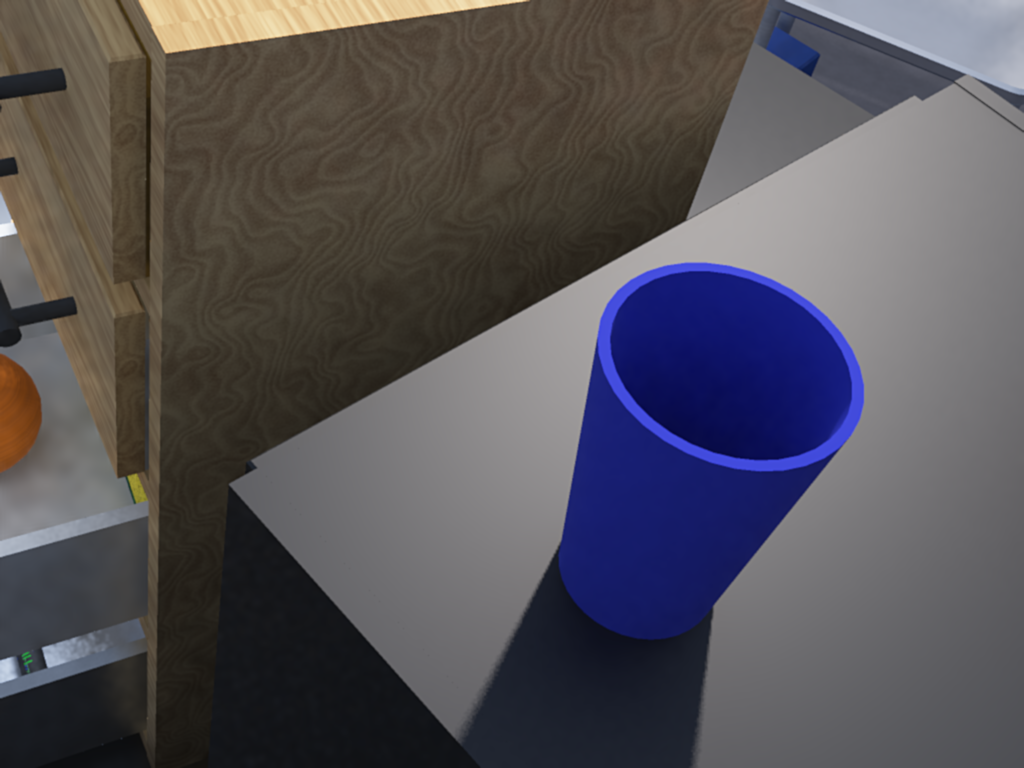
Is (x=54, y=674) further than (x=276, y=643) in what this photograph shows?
Yes

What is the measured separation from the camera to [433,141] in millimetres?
534

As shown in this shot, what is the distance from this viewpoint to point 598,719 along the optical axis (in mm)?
388

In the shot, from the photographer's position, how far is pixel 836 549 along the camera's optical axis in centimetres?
44.0

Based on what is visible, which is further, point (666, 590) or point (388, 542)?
point (388, 542)

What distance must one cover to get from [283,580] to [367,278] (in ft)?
0.615

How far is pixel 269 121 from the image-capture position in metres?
0.490

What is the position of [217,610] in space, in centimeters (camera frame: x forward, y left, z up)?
(71.2, 14.2, -10.9)

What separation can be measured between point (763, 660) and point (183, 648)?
1.290ft

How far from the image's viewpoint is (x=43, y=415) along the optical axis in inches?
31.15

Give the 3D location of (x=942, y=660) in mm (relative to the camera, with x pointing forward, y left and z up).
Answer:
(421, -122, -79)

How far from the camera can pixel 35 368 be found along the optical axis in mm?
811

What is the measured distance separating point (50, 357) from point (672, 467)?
0.560 metres

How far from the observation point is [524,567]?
41.5 cm

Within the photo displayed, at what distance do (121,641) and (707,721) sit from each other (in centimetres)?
53.2

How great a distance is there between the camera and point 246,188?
509 millimetres

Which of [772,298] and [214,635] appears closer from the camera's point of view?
[772,298]
